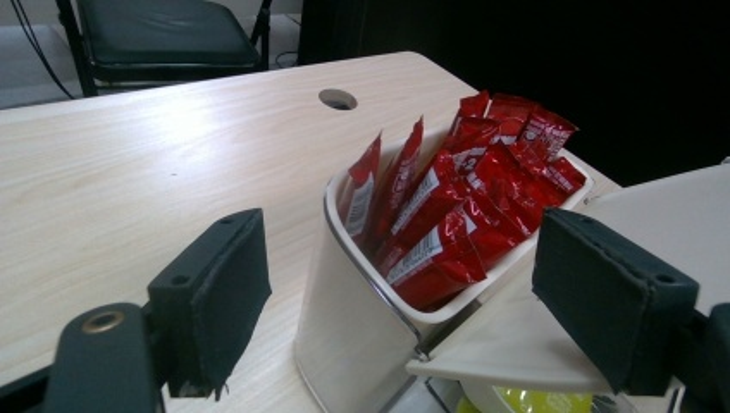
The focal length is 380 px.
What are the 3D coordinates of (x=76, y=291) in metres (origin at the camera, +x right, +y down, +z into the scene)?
(-0.177, 0.052, 0.227)

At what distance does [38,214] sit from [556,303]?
1.048 ft

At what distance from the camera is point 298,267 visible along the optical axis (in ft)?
0.92

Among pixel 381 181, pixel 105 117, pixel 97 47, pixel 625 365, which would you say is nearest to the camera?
pixel 625 365

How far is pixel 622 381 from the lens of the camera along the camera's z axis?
67mm

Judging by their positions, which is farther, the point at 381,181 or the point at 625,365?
the point at 381,181

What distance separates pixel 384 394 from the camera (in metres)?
0.15

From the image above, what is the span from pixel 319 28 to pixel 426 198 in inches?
64.47

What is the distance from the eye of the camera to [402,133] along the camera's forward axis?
44.9 centimetres

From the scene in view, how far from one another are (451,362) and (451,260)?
0.03m

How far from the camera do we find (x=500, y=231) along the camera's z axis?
14.0 cm

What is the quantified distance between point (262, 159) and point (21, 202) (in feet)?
0.58

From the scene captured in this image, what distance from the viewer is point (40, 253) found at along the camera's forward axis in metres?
0.24

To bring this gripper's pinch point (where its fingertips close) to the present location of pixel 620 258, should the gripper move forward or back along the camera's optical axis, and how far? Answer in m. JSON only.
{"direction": "back", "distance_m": 0.045}

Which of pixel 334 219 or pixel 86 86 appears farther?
pixel 86 86

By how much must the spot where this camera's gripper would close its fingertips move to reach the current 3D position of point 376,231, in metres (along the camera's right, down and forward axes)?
(-0.004, 0.004, 0.063)

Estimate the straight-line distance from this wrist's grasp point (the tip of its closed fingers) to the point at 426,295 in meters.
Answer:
0.04

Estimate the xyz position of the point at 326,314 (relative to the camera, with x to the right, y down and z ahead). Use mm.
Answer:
(-17, 47, 165)

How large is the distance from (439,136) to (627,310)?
149mm

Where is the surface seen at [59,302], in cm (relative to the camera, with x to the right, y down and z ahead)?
(-18.2, 5.7, 22.0)

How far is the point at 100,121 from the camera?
1.088ft

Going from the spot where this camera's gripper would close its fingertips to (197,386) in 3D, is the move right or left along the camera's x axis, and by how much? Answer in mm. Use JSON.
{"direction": "left", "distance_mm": 40}

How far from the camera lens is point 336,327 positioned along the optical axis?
161 mm

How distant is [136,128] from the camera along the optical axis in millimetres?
338

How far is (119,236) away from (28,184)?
8.2 centimetres

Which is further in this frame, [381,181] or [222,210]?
[222,210]

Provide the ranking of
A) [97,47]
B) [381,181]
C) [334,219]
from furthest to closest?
[97,47] → [381,181] → [334,219]
